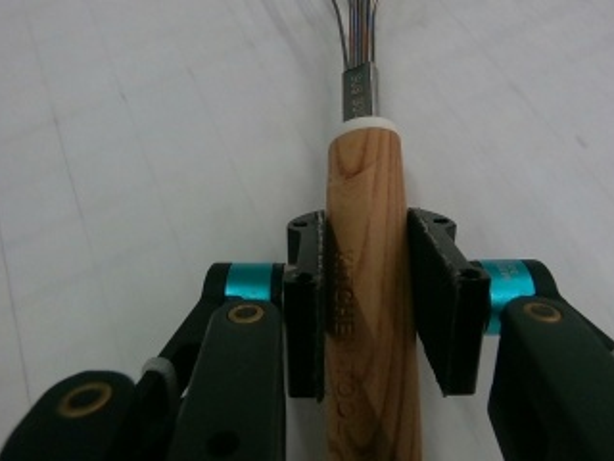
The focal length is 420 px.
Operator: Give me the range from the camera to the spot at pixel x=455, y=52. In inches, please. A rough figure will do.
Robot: Close to 6 in.
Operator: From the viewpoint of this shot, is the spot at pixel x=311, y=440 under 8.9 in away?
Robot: Yes
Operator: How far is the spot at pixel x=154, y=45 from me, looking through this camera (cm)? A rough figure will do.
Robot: The camera is 15 cm from the spot at pixel x=154, y=45.
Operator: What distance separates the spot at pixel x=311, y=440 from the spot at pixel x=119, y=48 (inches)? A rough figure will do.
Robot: ~6 in
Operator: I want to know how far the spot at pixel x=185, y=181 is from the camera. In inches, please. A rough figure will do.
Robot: Around 5 in.
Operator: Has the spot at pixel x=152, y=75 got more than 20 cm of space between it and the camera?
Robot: No
